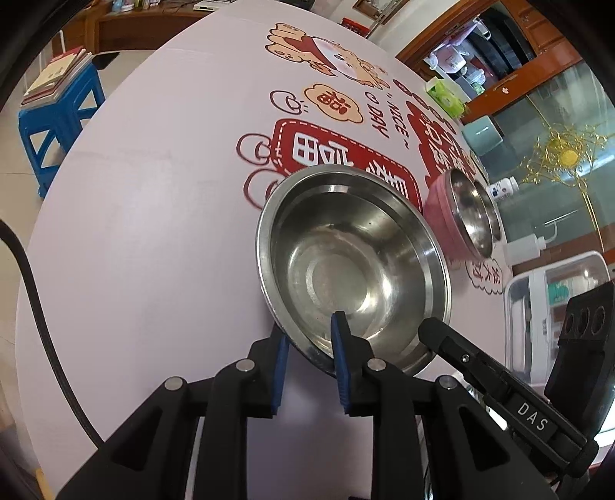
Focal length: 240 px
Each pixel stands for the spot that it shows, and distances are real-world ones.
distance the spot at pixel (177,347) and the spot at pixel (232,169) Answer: ~140 millimetres
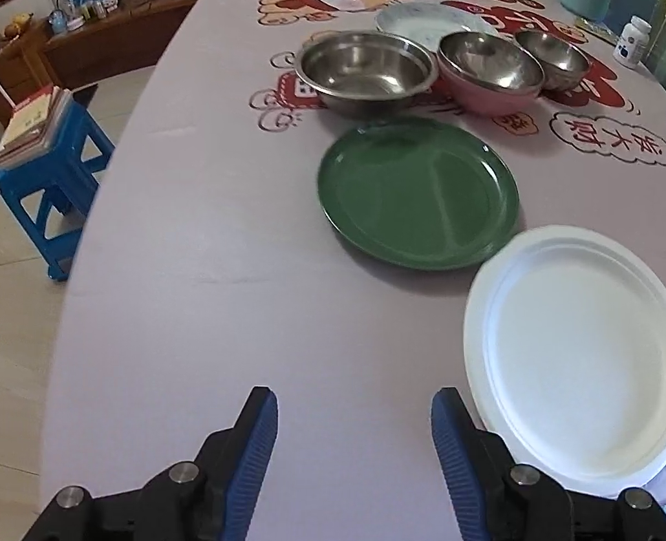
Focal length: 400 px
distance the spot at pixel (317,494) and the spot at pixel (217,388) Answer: ~102 millimetres
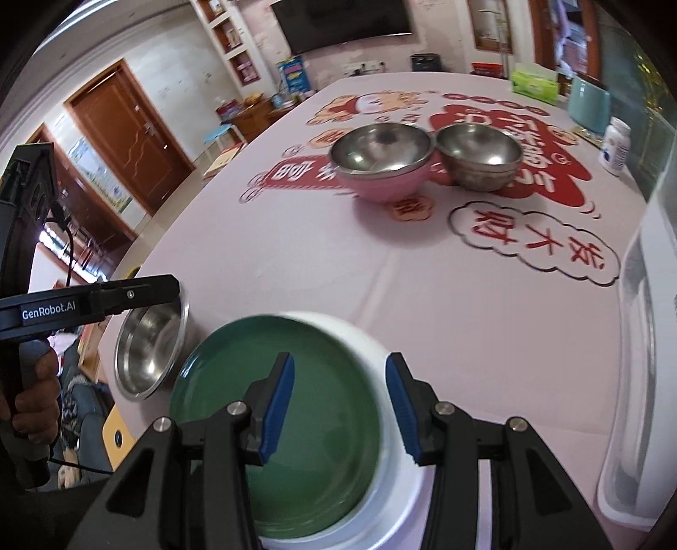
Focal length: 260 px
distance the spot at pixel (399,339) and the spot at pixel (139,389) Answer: ~289 millimetres
